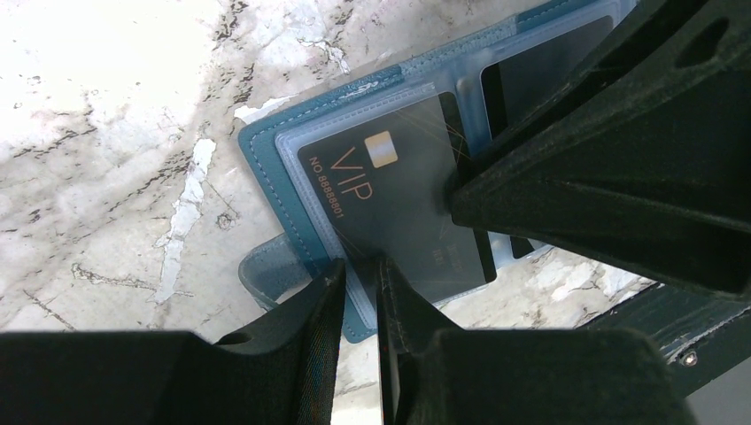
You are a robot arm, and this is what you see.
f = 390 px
Operator: Report fingertip-to-black VIP card range. Answer in millimetres. Just the number.
Robot: 36
